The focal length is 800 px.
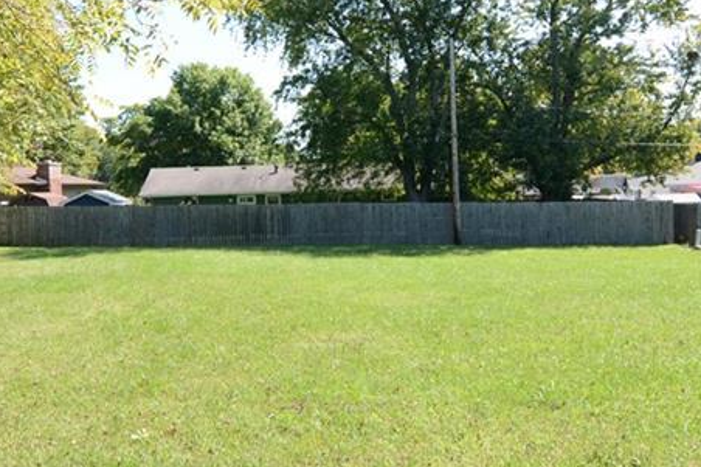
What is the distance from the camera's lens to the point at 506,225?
30.3 m

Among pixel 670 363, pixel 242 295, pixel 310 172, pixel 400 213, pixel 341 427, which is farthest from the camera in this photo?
pixel 310 172

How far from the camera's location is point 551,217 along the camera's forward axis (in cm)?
2999

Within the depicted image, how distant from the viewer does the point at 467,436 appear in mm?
5832

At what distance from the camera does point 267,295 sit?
14.3 meters

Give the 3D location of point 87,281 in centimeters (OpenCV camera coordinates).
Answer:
(-570, 103, 1707)

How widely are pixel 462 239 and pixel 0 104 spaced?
2184 centimetres

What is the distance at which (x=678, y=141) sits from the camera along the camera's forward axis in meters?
33.1

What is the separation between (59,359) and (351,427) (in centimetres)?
442

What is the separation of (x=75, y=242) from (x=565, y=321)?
80.7 ft

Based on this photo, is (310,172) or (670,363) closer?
(670,363)

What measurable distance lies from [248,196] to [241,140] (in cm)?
1095

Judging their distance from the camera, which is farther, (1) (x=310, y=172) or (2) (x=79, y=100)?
(1) (x=310, y=172)

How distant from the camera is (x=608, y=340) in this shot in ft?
30.4

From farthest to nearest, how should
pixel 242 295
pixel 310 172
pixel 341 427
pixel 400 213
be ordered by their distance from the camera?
pixel 310 172 → pixel 400 213 → pixel 242 295 → pixel 341 427

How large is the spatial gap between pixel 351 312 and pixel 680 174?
27.1 metres

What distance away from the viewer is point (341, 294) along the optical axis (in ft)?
47.1

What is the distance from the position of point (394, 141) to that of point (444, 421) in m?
29.1

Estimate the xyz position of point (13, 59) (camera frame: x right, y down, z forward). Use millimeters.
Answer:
(-2801, -1442, 6444)

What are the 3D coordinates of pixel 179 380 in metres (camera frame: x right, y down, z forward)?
(-1.68, 1.43, 7.78)

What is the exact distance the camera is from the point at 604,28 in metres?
33.3

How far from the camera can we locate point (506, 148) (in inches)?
1304

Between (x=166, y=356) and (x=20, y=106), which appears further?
(x=20, y=106)
